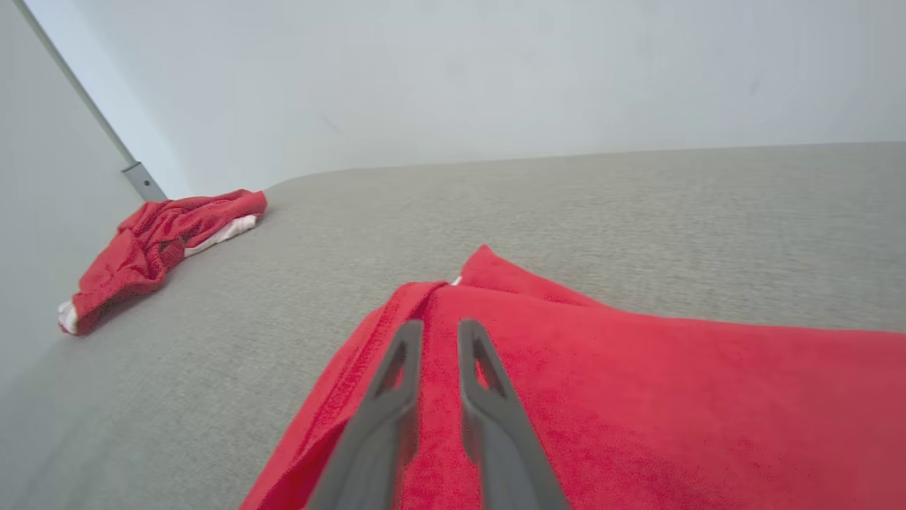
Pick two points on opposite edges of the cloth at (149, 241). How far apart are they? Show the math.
True size ~ 7.3 cm
Edge pixels: (132, 214), (169, 271)
Apparent size = sqrt((169 - 132)**2 + (271 - 214)**2) = 68 px
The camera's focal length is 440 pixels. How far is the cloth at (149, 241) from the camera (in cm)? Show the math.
Depth = focal length * true size / apparent size = 440 * 7.3 / 68 = 47.2 cm
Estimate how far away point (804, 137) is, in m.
0.42
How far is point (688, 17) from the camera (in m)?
0.41
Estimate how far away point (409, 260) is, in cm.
31.0
